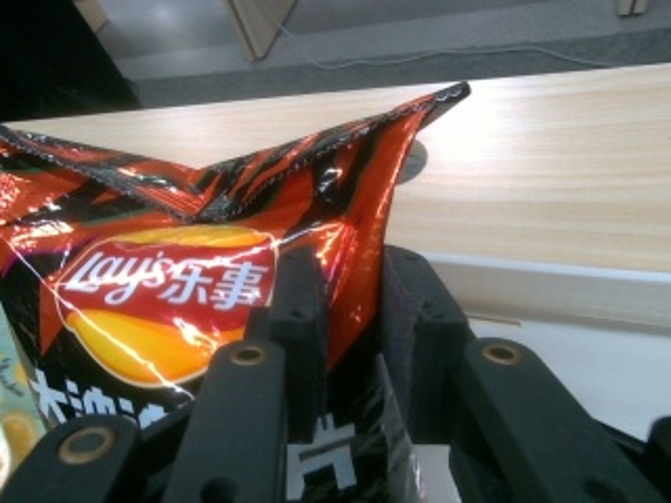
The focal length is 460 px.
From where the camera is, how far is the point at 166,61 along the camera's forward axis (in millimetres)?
1902

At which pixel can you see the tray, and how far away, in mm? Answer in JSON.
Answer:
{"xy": [596, 288], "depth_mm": 226}

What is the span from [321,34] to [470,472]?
181.0cm

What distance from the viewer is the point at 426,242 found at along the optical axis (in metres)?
0.290

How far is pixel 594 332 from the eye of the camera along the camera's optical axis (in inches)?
9.21

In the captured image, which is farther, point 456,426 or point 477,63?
point 477,63

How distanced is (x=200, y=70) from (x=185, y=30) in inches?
16.29

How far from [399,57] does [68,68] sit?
1.007 meters

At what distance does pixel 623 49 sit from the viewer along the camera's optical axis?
4.069 ft

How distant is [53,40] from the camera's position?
3.983ft

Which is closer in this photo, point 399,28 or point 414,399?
point 414,399

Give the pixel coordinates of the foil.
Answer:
[166,283]

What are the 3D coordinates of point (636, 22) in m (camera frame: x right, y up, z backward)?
(0.813, 0.624, -1.285)

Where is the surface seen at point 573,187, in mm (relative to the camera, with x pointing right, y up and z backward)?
(146, 40, -290)

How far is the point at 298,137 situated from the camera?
14.92 inches

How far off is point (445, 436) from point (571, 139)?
0.956 ft

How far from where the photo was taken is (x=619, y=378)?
0.219 metres

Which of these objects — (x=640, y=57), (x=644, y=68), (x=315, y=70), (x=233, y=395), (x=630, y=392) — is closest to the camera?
(x=233, y=395)

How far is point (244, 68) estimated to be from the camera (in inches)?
66.67
